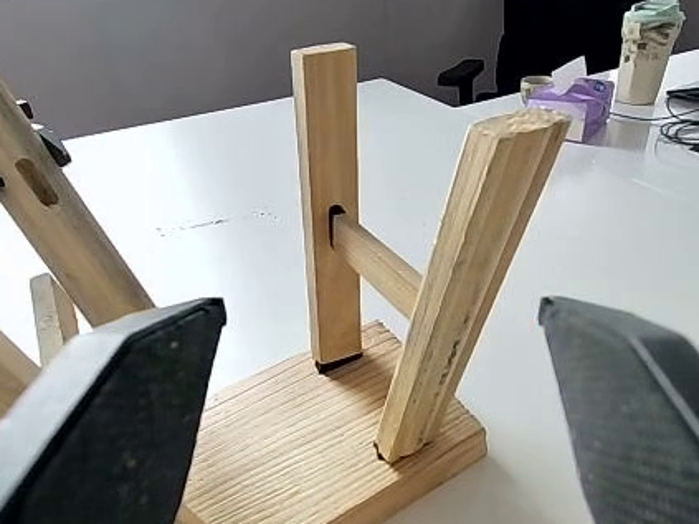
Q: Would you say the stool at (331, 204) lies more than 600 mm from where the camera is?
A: No.
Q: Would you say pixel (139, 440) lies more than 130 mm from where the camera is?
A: No.
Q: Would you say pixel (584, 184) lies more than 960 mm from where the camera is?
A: No.
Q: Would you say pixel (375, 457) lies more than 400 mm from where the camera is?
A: No.
